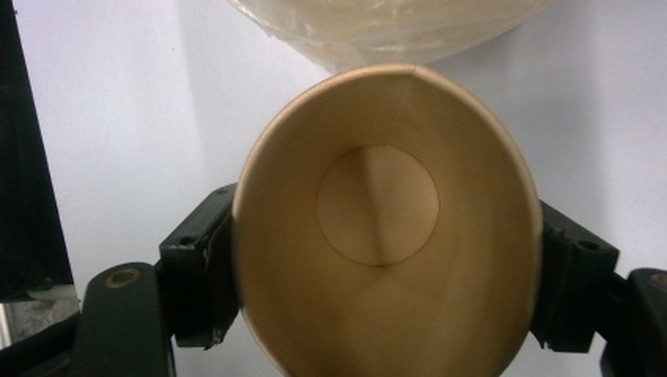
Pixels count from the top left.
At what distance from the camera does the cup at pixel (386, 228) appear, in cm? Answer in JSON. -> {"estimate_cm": 13.3}
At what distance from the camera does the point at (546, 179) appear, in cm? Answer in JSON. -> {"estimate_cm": 20.3}
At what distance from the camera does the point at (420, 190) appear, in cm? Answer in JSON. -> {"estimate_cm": 12.9}
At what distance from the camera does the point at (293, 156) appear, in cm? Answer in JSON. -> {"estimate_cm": 8.7}
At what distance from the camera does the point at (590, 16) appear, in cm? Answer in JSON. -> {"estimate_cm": 19.3}
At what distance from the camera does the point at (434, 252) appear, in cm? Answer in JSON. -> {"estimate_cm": 11.3}
